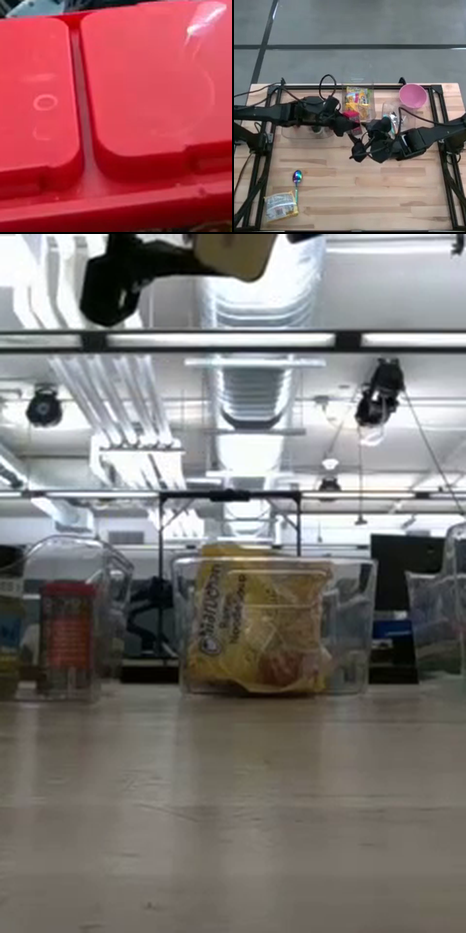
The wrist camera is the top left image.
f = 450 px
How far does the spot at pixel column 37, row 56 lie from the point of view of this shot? 7.4 centimetres
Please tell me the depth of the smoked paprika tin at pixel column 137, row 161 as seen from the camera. 5.8 centimetres
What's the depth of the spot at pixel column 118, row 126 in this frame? 6.1 centimetres
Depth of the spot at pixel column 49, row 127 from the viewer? 6.2 centimetres
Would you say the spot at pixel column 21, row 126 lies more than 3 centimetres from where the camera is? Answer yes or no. Yes
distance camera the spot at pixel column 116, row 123 6.1 centimetres
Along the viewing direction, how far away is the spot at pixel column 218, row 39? 7.4 centimetres
